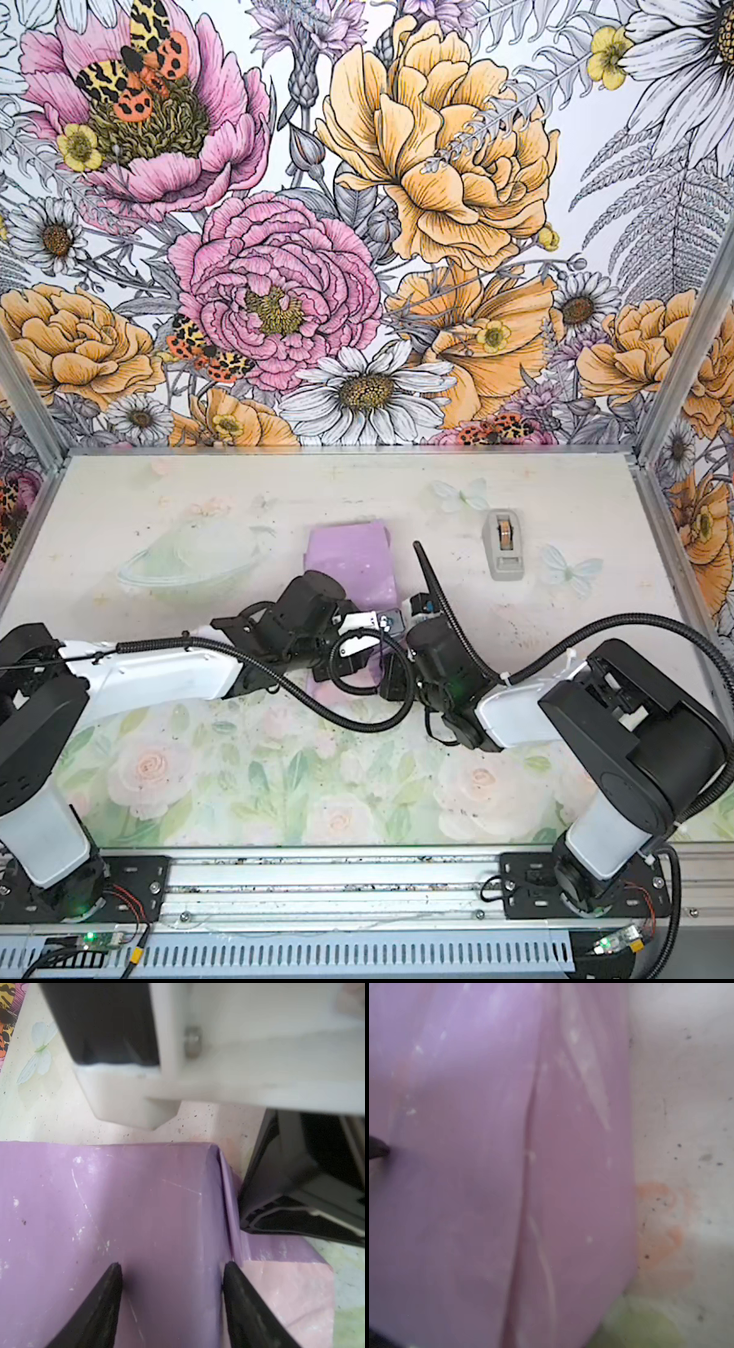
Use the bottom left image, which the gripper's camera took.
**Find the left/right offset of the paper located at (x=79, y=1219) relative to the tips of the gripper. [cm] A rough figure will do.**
Compared with the fingertips, the paper located at (x=79, y=1219) sits off to the side by 5cm left.

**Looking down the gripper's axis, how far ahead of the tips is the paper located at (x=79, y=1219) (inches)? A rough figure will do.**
Along the gripper's pointing direction, the paper located at (x=79, y=1219) lies ahead of the fingertips by 1in.

